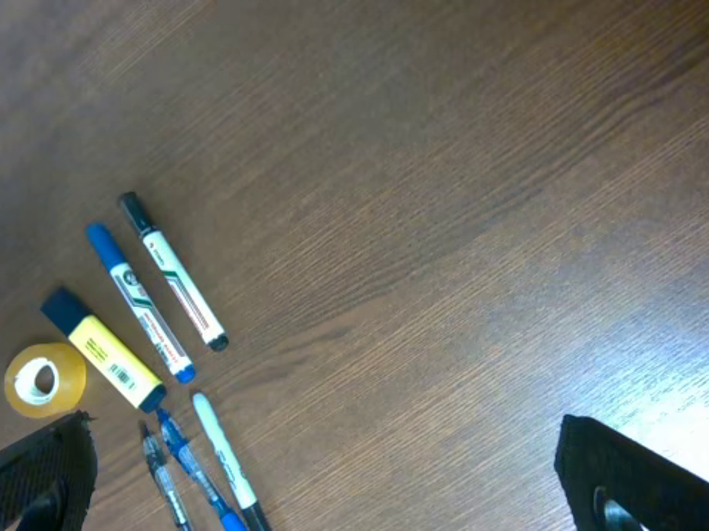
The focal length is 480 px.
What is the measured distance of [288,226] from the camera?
0.353 metres

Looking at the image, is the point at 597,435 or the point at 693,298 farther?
the point at 693,298

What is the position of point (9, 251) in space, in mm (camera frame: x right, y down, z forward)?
(-281, -11, 375)

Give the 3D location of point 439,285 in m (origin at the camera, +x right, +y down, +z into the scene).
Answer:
(0.059, 0.014, 0.339)

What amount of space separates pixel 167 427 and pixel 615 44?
1.379 ft

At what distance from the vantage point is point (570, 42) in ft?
1.131

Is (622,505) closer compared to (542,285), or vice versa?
(622,505)

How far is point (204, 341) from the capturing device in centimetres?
35.1

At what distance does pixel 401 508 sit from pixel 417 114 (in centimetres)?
27.8

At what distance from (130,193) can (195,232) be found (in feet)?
0.192

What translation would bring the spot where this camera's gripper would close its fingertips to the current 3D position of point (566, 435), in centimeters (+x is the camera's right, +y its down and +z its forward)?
(4.6, -0.1, 0.1)

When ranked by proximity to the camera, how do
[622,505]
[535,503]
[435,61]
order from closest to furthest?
[622,505], [535,503], [435,61]

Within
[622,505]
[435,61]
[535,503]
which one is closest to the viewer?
[622,505]

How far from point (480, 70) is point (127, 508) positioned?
41.4 cm

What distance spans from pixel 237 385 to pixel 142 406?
7.0cm

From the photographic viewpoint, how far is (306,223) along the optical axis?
0.352 metres

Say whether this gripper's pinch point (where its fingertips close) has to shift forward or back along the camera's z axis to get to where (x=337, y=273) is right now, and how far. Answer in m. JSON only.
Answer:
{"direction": "forward", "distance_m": 0.252}

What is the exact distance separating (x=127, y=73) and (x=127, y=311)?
0.635ft

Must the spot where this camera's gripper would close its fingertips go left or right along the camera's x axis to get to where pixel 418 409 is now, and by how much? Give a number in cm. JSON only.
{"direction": "right", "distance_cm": 4.9}

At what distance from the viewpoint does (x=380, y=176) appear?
0.350 meters

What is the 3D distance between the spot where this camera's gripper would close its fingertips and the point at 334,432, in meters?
0.257

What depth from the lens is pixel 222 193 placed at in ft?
1.183

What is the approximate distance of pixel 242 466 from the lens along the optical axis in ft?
1.119

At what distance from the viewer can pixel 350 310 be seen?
0.344 m

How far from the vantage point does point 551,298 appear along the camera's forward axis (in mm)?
331

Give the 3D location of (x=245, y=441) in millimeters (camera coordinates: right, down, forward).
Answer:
(-79, 128, 343)

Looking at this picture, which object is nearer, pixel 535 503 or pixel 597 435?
pixel 597 435
